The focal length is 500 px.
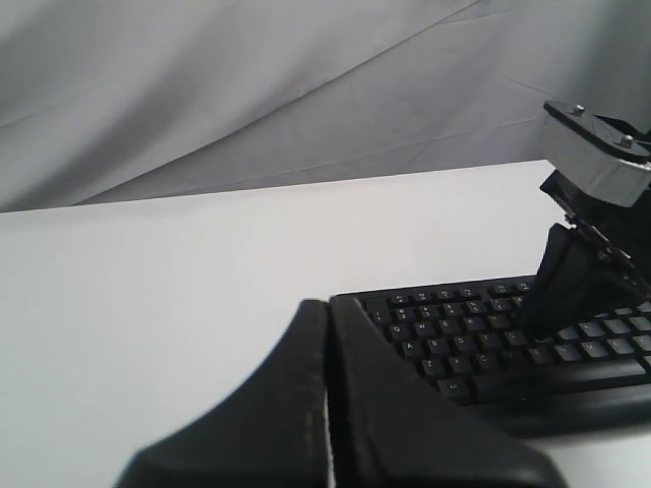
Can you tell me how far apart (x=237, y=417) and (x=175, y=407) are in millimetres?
318

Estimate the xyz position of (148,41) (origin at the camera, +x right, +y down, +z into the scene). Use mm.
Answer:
(-283, -290, 813)

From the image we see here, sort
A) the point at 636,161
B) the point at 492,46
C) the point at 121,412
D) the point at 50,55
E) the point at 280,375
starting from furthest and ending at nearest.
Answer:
the point at 492,46 > the point at 50,55 > the point at 121,412 > the point at 636,161 > the point at 280,375

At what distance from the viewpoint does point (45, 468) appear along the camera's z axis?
0.316 meters

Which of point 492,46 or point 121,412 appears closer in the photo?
point 121,412

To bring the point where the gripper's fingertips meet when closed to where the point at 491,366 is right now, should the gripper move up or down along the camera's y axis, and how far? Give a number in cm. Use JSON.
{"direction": "down", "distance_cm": 6.6}

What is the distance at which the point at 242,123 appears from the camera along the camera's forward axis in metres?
0.944

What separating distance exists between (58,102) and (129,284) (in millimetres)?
503

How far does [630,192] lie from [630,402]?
0.168 metres

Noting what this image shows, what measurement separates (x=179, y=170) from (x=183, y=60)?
220 mm

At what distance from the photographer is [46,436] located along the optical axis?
336mm

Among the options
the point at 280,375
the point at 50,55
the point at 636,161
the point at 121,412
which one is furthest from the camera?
the point at 50,55

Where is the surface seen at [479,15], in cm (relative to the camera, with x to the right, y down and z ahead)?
(29.0, -38.2, 93.8)

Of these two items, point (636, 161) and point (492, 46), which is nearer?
point (636, 161)

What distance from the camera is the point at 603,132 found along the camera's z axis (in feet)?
0.802

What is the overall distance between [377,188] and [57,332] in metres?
0.374

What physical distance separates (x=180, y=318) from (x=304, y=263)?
12.9 centimetres

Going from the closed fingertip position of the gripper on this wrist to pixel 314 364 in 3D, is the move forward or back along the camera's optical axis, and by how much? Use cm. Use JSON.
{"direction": "back", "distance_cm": 3.4}

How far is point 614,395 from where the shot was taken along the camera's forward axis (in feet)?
1.080

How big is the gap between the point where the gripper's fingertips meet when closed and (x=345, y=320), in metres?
0.021

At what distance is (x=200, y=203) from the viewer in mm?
601

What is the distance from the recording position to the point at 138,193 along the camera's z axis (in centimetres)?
98.4

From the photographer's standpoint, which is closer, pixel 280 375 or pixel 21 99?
pixel 280 375

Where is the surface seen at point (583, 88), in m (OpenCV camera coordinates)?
(0.530, -0.271, 1.033)

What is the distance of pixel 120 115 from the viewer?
87.5 cm

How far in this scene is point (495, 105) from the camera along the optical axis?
1.052m

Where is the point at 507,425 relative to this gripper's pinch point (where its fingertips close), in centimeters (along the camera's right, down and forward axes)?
(11.1, 9.4, 19.2)
